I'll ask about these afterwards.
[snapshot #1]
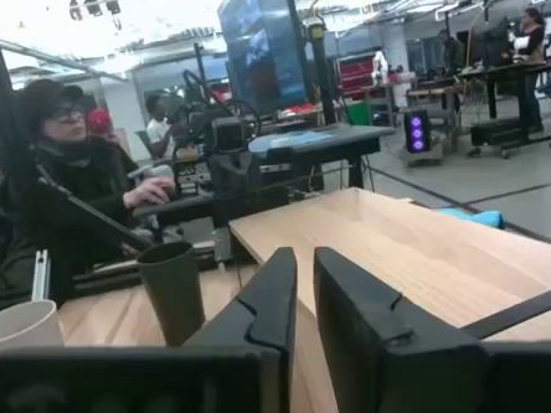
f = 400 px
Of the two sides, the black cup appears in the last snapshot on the left.
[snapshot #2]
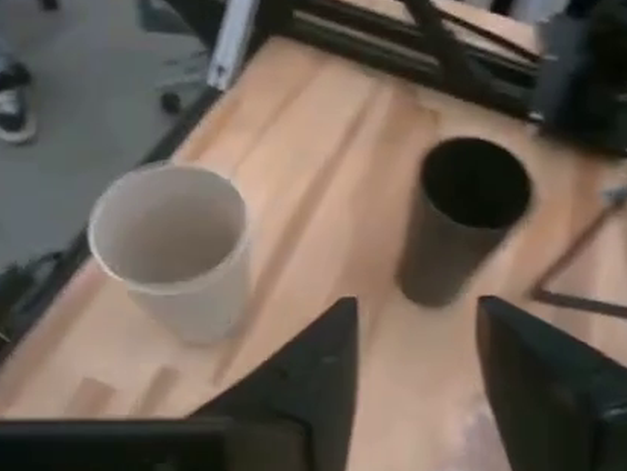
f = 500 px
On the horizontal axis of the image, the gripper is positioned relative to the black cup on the left.
